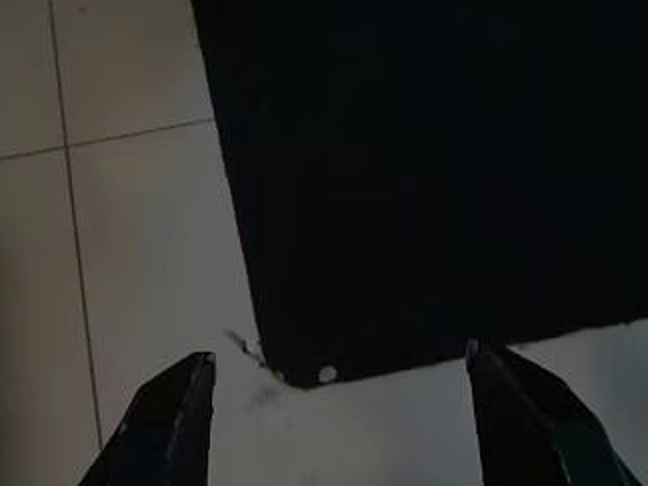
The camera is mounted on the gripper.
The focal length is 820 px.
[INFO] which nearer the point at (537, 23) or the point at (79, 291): point at (79, 291)
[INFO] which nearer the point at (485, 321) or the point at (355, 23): point at (485, 321)
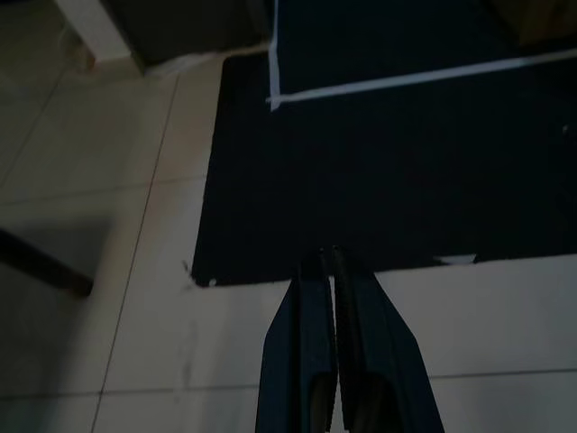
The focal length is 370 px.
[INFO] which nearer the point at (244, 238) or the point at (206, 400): point at (206, 400)
